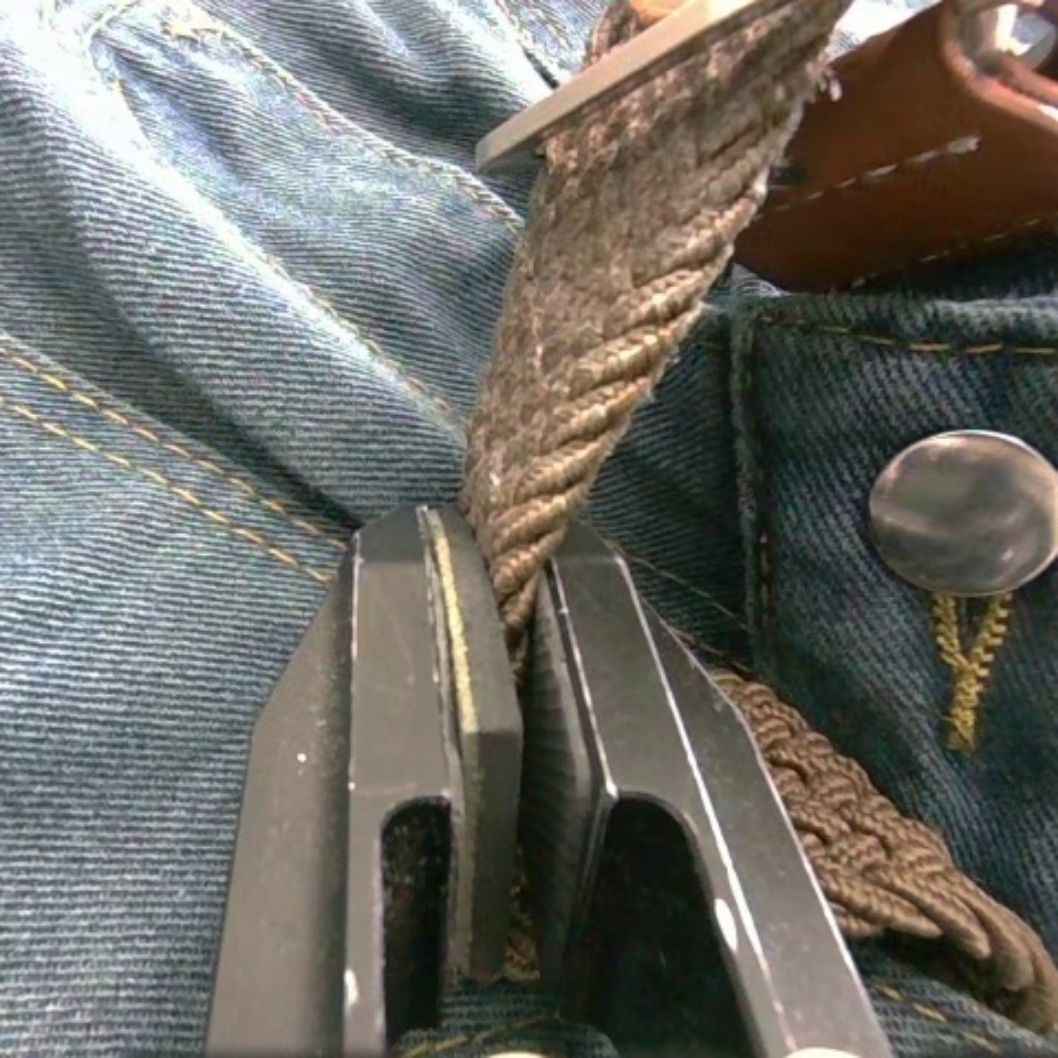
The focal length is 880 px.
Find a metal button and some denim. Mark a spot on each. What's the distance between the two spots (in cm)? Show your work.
Metal button: pixel (970, 505), depth ≈ 7.9 cm
Denim: pixel (106, 298), depth ≈ 10.7 cm
Gap across the image ≈ 9.3 cm
Depth gap = 10.7 − 7.9 = 2.8 cm
Total distance = √(gap across the image² + depth gap²) = √(9.3² + 2.8²) = 9.7 cm
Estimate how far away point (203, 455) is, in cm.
10.3
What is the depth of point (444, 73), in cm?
13.8
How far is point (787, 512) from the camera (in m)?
0.09
